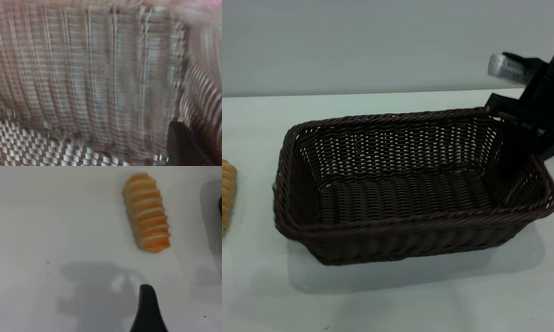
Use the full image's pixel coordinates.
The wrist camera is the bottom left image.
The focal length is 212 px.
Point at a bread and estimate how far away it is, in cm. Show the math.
Position in the image: (147, 212)
Edge pixels: (135, 174), (157, 252)
Apparent span = √((157 - 135)² + (252 - 174)²) = 81 px
True span ≈ 14.8 cm
Depth = focal length × true span / apparent span = 212 × 14.8 / 81 = 38.7 cm
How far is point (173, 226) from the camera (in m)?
0.409
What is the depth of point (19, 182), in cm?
39.8
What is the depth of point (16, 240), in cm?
38.1
